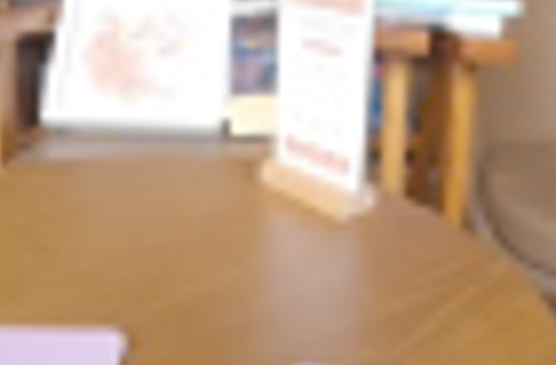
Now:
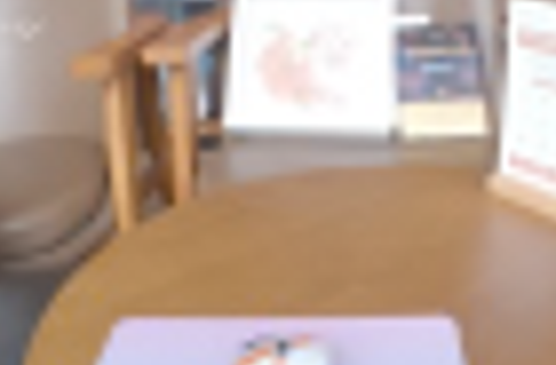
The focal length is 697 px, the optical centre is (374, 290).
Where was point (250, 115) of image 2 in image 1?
[72, 108]
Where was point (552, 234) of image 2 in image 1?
[324, 233]
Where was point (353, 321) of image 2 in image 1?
[10, 333]
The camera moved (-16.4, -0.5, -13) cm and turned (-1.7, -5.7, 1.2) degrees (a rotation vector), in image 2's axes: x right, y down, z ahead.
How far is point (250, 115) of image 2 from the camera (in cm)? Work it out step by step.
In image 1: (72, 108)
Lens distortion: too large to triangulate
Depth ≈ 114.3 cm
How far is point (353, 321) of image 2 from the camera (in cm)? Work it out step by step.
In image 1: (10, 333)
Lens distortion: too large to triangulate
Depth ≈ 52.8 cm
